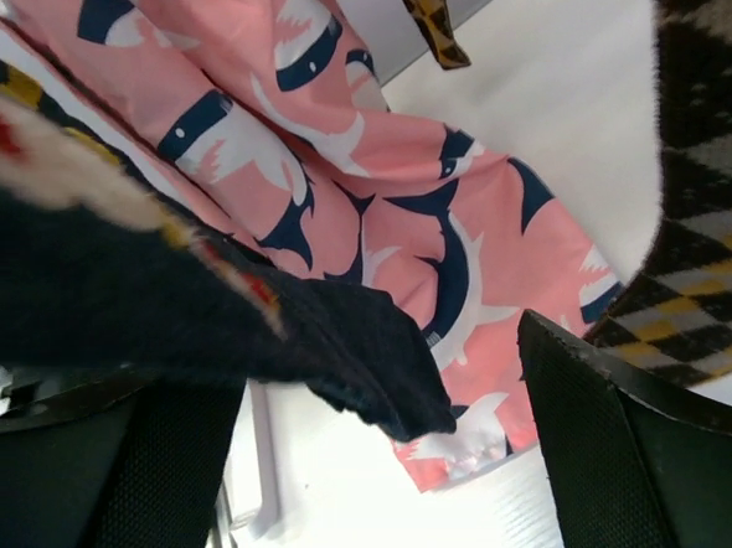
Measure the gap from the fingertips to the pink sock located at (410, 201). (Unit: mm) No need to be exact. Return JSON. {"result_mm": 228}
